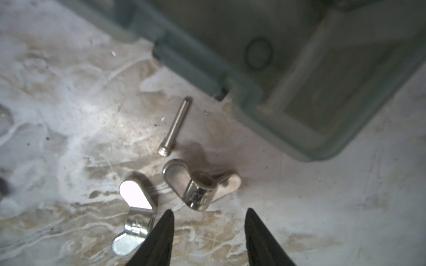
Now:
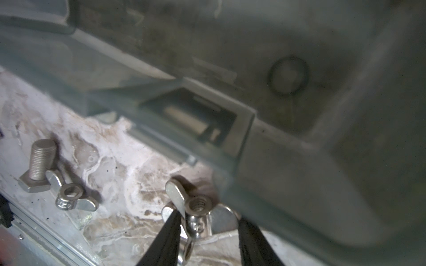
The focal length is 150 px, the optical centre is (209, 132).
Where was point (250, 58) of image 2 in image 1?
[233, 32]
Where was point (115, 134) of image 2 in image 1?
[53, 90]
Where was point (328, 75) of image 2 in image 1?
[283, 58]
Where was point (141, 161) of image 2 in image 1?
[93, 128]
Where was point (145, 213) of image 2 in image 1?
[91, 196]
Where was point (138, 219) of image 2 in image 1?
[77, 205]
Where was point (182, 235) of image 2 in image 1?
[146, 207]
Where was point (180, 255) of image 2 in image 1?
[143, 228]
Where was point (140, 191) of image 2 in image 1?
[87, 168]
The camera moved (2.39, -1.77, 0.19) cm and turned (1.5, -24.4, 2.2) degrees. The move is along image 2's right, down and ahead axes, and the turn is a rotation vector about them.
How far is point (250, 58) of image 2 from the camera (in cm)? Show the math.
In image 1: (233, 32)
Lens distortion: small, but non-square pixels can throw off triangulation
Estimated depth: about 6.6 cm
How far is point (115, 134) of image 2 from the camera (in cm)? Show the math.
In image 1: (53, 90)
Lens distortion: small
Corrected for the turn = (53, 90) rotated by (-1.5, 24.4, -2.2) degrees = (149, 108)
Parallax in x = 149 - 115 = 34 px
Pixels from centre = 149 - 209 = -60 px
Depth = (focal length * move right - pixels from centre * move ahead) / parallax = (150 * 2.39 - (-60) * 0.19) / 34 = (358.5 - (-11.4)) / 34 = 369.9 / 34 = 10.9 cm
